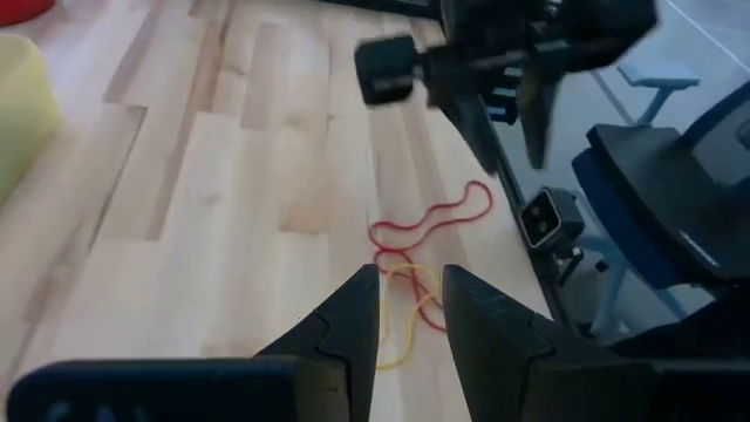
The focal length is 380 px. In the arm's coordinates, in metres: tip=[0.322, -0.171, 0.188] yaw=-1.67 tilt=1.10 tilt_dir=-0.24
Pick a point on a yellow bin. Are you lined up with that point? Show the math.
Yellow bin: pixel (29, 115)
Going straight down, the gripper lands: below the image
Error right in the image ≈ -0.256 m
Error up in the image ≈ 0.198 m
Image right, in the arm's axes = (cos(yaw), sin(yaw)) = (cos(-1.67), sin(-1.67)) = (-0.099, -0.995)
Image up, in the arm's axes = (-sin(yaw), cos(yaw)) = (0.995, -0.099)
Move = error right × image right + error up × image up = -0.256 × (-0.099, -0.995) + 0.198 × (0.995, -0.099) = (0.222, 0.235) m
New position = tip + move = (0.322, -0.171) + (0.222, 0.235) = (0.544, 0.064) m
Length of the move = √(0.222² + 0.235²) = 0.323 m
Lined up (within 0.02 m)? 0.323 ≥ 0.02, so no
